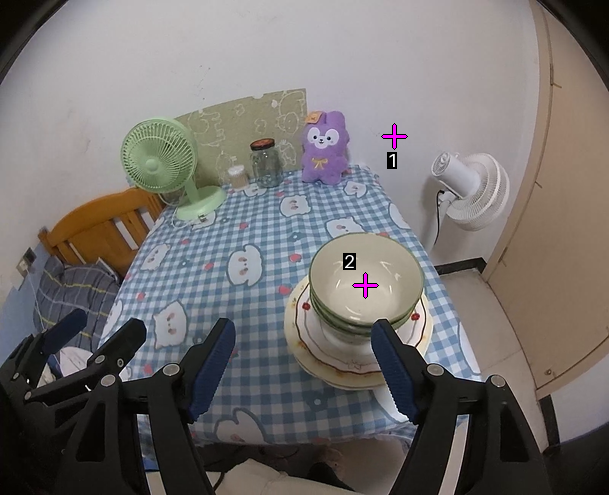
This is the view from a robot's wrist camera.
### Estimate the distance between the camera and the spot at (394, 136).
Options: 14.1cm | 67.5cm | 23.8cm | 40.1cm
67.5cm

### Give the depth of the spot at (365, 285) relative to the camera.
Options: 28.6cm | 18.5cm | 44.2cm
28.6cm

